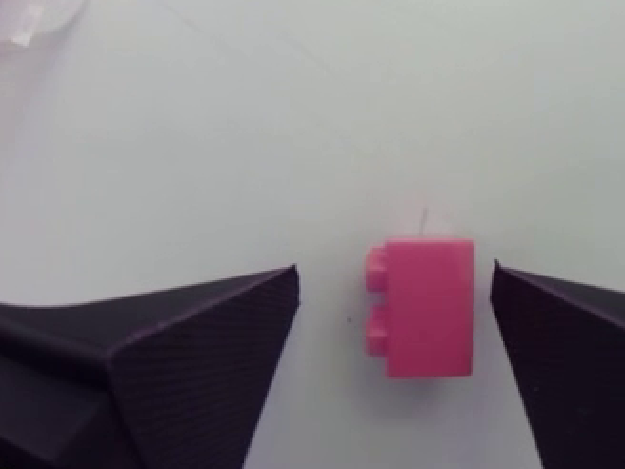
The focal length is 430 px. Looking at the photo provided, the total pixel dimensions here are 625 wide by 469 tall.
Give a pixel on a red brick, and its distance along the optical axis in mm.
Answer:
[422,307], 92 mm

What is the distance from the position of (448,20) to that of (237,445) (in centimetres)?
12.8

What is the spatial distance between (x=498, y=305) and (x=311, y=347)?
0.057 meters

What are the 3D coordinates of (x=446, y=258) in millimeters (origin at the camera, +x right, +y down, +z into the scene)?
(29, 6, 90)

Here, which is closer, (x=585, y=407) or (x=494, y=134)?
(x=585, y=407)

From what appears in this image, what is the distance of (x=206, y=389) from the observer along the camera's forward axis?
71 millimetres

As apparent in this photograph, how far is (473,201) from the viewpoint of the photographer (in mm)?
117

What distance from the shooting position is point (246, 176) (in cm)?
12.9

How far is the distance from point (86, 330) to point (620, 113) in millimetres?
146

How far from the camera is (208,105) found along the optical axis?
13.1cm

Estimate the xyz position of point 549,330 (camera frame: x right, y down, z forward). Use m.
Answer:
(0.044, 0.020, 0.072)

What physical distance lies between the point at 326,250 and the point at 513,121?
0.067 meters

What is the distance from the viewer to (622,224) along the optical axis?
0.355 feet

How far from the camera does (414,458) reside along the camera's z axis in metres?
0.125

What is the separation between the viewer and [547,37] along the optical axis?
0.109 m

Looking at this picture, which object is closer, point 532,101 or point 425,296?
point 425,296

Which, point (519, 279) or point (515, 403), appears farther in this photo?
point (515, 403)

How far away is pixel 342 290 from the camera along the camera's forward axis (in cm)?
12.6
